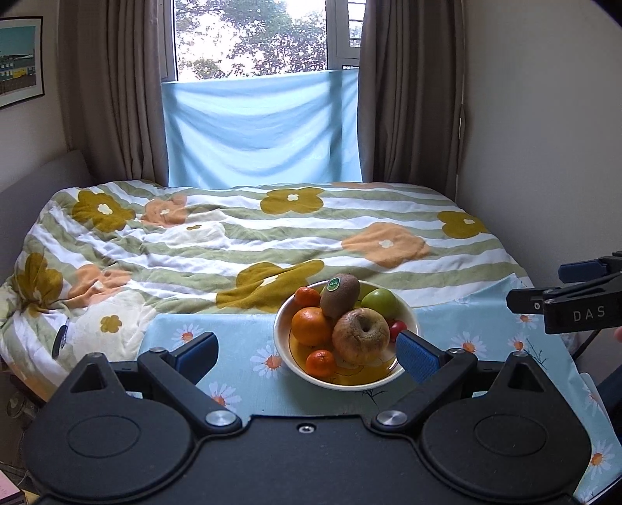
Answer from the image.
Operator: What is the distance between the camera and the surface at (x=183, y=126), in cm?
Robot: 139.1cm.
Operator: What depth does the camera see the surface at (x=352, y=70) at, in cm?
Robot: 126.4cm.
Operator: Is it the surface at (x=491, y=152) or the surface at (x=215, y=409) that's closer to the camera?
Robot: The surface at (x=215, y=409).
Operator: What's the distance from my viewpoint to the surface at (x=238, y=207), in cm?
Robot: 114.7cm.
